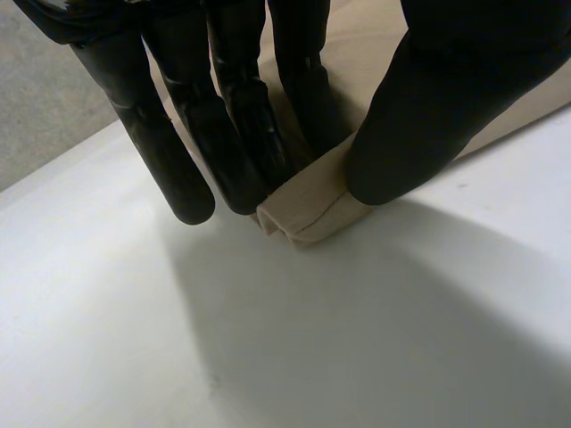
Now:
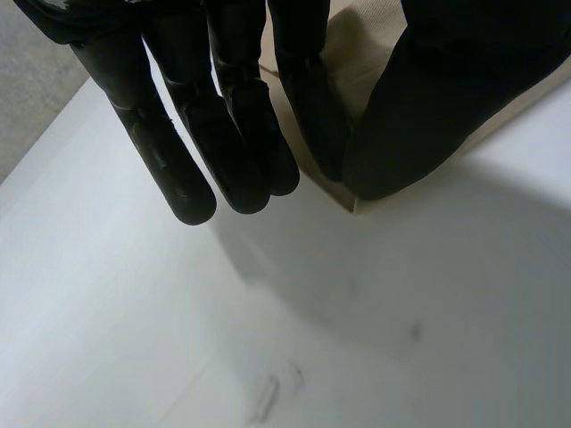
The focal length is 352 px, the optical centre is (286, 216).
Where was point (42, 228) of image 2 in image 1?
out of view
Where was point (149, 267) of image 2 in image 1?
[54, 312]
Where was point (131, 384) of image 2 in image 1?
out of view
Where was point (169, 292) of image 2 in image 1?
[57, 343]
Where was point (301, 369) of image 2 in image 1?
out of view
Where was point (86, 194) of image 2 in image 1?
[46, 225]
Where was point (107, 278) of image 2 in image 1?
[13, 314]
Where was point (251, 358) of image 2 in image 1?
out of view
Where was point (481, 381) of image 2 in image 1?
out of view
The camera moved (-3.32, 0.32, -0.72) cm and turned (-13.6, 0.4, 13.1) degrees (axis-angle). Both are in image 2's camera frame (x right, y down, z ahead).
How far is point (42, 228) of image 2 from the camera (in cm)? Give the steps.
In image 1: out of view, so can't triangulate
Depth ~ 31.1 cm
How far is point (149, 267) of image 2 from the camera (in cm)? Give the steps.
In image 1: (54, 312)
Lens distortion: small
With the camera's turn undone = (54, 312) rotated by (13.6, -0.4, -13.1) degrees = (80, 274)
Parallax in x = 80 - 149 = -69 px
Pixels from centre = 80 - 286 = -206 px
Depth = (focal length * move right - pixels from centre * move ahead) / parallax = (352 * (-3.32) - (-206) * (-0.72)) / (-69) = (-1168.64 - 148.32) / (-69) = -1316.96 / (-69) = 19.1 cm
